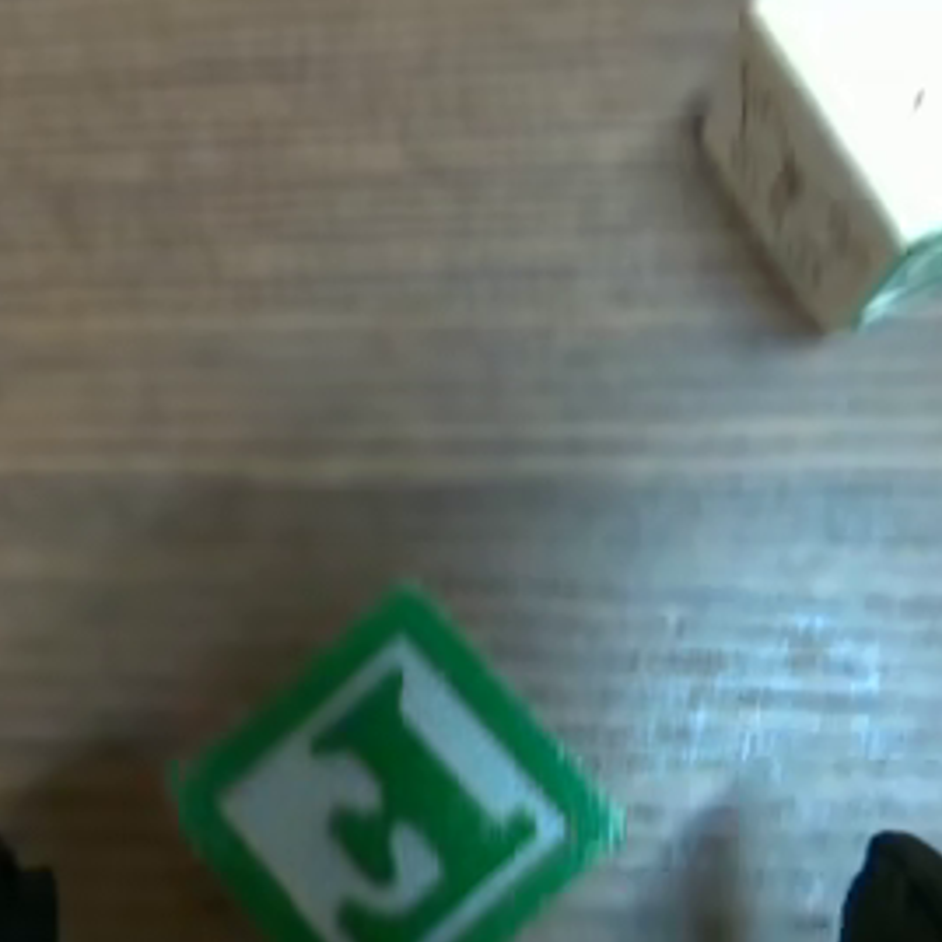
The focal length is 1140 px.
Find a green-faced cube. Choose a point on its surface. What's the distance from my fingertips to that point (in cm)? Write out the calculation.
Where the fingertips would meet: pixel (395, 899), depth: about 9.5 cm
Green-faced cube: pixel (390, 810), depth: about 10.1 cm
Ahead = object depth - fingertip depth = 10.1 - 9.5 = 0.6 cm
Right of the fingertips: about -0.1 cm
Down from the fingertips: about -0.6 cm
Total distance = sqrt(ahead^2 + right^2 + down^2) = sqrt(0.6^2 + (-0.1)^2 + (-0.6)^2) = 0.9 cm
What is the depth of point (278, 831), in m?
0.101
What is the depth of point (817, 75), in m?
0.113
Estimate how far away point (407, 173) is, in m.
0.148
